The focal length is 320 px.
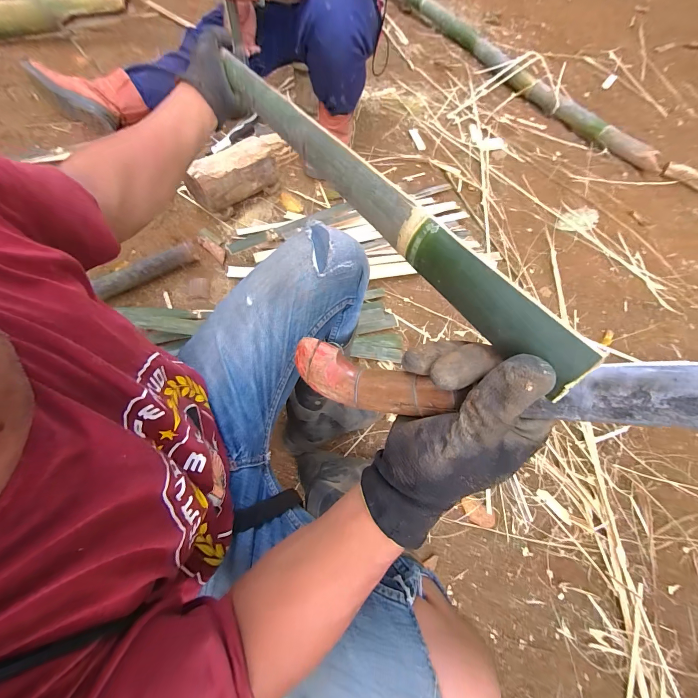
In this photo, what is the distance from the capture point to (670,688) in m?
0.591

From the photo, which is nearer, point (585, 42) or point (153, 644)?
point (153, 644)

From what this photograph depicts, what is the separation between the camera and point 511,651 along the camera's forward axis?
0.604 m

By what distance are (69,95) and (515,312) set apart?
149.7 cm

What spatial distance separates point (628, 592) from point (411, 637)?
67.9cm

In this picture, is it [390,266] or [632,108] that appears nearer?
[390,266]

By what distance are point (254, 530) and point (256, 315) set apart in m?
0.263

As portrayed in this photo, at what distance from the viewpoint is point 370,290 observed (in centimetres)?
91.3

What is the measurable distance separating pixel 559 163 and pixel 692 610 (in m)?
1.406

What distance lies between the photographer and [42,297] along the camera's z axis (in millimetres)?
198

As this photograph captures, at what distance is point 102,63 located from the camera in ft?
4.128

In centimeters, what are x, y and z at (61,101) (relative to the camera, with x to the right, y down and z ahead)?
(-101.4, -87.3, 111.8)

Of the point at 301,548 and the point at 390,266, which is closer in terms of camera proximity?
the point at 301,548

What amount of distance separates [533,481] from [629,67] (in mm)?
2189

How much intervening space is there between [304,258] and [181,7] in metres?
2.108

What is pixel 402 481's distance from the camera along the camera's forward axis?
0.212 m

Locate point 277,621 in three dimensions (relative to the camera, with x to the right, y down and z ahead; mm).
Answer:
(-51, 193, 225)

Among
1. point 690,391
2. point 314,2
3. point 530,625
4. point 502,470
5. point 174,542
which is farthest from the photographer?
point 314,2

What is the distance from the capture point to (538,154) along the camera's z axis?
1300mm

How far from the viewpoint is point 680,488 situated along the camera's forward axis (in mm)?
762

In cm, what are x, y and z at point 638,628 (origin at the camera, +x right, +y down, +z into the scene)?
(56.5, 54.4, 61.9)

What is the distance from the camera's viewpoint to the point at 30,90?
1107 mm

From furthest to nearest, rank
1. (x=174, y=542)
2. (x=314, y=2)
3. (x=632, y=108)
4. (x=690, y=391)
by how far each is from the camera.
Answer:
(x=632, y=108)
(x=314, y=2)
(x=174, y=542)
(x=690, y=391)
